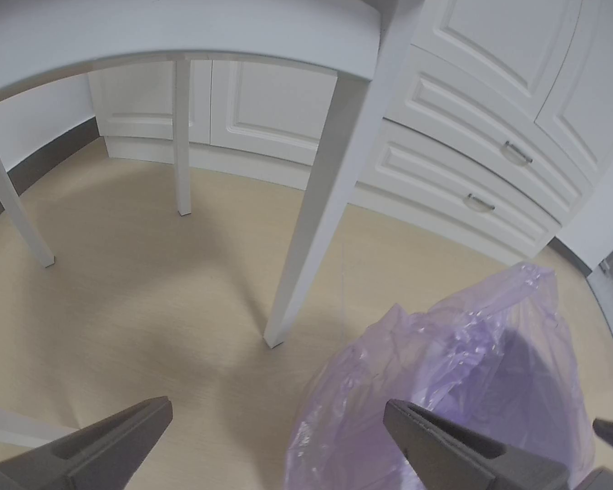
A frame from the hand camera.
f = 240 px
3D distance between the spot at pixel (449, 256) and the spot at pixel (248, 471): 75.3 centimeters
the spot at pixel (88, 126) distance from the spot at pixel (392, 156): 109.3 centimeters
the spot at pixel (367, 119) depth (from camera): 13.5 centimeters
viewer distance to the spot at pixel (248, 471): 20.5 centimeters
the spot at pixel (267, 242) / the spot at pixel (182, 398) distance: 35.1 centimeters
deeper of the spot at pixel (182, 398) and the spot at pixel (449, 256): The spot at pixel (449, 256)
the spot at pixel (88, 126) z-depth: 66.3 centimeters
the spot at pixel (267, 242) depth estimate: 51.6 centimeters
